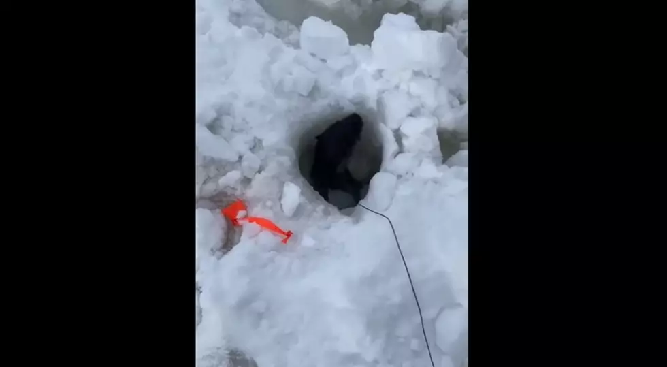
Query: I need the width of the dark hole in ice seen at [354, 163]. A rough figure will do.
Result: 23 centimeters.
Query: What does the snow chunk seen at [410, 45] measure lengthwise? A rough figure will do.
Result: 24 centimeters.
